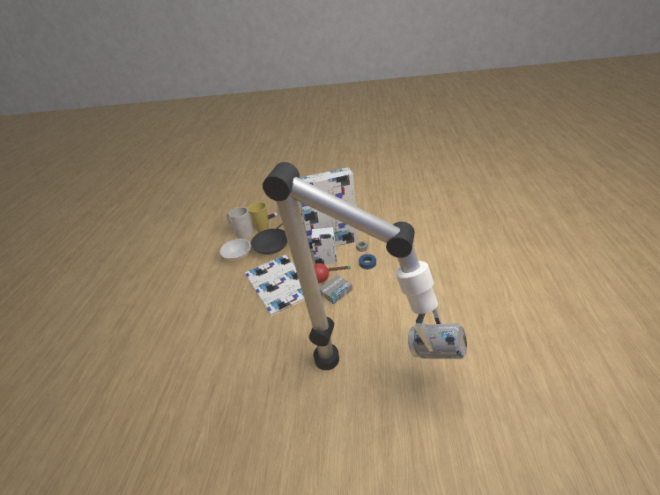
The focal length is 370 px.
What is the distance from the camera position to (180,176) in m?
2.068

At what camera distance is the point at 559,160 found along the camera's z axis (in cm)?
177.3

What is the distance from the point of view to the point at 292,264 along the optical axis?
1.359m

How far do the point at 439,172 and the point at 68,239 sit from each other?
1769 millimetres

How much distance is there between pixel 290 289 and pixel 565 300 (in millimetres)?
851

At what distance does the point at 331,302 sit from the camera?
119.9 centimetres

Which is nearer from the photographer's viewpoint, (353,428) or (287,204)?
(287,204)

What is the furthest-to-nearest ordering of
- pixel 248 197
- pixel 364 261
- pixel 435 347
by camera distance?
pixel 248 197
pixel 364 261
pixel 435 347

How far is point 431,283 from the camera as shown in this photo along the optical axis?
78.8cm

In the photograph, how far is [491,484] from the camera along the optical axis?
2.525 feet

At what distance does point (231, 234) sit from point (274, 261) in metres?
0.299

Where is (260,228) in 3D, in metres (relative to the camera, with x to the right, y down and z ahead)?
(-0.293, -0.080, 1.538)

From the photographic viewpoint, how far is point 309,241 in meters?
1.387

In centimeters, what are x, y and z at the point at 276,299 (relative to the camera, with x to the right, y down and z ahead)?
(-18.0, 17.4, 122.7)

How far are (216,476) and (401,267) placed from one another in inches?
24.53

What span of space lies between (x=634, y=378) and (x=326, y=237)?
909 millimetres

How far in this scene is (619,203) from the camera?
1467 mm

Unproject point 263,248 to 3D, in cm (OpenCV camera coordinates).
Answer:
(-26.4, 0.5, 145.9)

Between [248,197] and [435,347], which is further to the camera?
[248,197]

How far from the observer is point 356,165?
1955 millimetres

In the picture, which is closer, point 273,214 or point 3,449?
point 3,449

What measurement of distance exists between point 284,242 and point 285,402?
666 millimetres

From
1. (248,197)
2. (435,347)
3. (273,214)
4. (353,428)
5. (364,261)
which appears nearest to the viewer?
(435,347)
